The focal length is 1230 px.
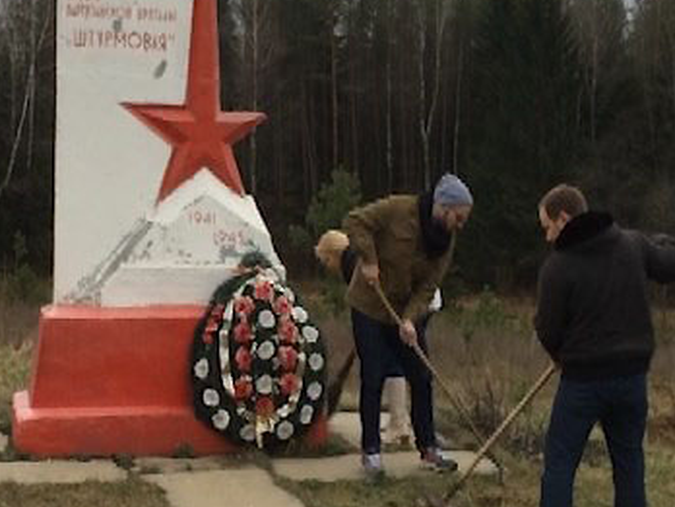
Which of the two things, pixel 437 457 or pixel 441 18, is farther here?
pixel 441 18

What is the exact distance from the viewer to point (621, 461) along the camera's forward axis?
16.9ft

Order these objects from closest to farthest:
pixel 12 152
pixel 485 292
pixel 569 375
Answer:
pixel 569 375, pixel 485 292, pixel 12 152

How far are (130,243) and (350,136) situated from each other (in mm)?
32989

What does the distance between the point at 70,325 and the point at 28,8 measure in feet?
91.6

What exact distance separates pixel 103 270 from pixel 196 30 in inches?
59.6

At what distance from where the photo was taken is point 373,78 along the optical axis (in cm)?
3978

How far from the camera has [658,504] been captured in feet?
21.2

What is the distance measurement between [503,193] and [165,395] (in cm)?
2915

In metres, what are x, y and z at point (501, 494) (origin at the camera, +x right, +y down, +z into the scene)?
(0.83, 1.22, 6.38)

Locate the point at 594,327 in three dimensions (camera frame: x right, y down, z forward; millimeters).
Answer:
(1009, 289, 4964)

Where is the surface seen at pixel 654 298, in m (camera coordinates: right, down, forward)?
(7.33, 1.02, 29.32)

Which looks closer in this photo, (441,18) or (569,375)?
(569,375)

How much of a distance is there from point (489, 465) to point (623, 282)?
7.83 ft

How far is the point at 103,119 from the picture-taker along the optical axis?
22.9 feet

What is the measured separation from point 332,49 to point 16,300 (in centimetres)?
2422

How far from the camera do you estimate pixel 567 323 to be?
504 cm

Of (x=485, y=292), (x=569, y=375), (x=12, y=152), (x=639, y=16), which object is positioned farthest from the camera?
(x=639, y=16)

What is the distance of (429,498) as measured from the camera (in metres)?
5.80

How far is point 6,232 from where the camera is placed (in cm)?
3238

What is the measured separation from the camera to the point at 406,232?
666 cm

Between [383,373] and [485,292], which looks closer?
[383,373]

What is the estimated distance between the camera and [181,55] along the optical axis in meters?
7.10
